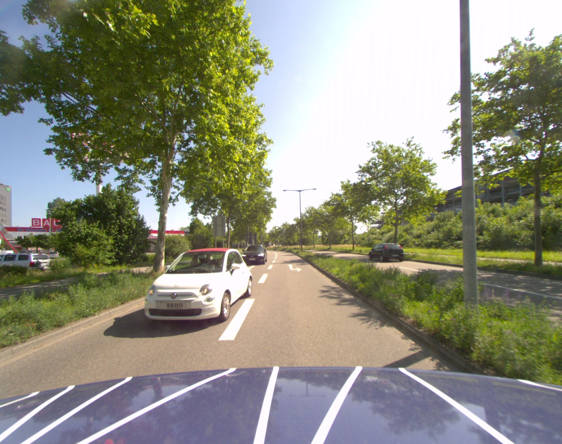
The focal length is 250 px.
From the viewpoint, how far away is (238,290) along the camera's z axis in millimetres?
5958

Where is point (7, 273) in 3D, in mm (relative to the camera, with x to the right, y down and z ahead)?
(-13596, 2563, 11730)

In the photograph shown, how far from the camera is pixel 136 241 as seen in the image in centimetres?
1903

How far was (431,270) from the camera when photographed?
1345cm

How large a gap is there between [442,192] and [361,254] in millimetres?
11829

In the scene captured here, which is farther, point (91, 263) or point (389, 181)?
point (389, 181)

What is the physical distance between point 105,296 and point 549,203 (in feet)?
136

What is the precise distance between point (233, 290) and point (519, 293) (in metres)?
8.61

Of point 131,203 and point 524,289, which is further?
point 131,203

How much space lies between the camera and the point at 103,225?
60.9 feet

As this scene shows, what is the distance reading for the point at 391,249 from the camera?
1803 centimetres

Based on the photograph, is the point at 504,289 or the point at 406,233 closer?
the point at 504,289

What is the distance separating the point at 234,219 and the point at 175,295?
37975 millimetres

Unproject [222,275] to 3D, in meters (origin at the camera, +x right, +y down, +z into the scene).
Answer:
(-1.29, 1.17, 5.25)

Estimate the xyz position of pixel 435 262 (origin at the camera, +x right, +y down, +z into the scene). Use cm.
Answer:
(1044, 278, 1668)

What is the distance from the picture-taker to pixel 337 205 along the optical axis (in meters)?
40.5

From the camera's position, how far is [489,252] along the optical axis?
23.2m

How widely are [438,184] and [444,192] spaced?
3.83 feet

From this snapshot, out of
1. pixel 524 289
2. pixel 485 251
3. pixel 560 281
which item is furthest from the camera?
pixel 485 251

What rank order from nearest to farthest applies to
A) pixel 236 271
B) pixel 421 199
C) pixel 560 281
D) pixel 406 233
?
1. pixel 236 271
2. pixel 560 281
3. pixel 421 199
4. pixel 406 233

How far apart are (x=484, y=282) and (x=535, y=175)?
22.1 ft

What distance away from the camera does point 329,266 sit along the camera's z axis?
1300cm

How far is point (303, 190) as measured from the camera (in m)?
39.3
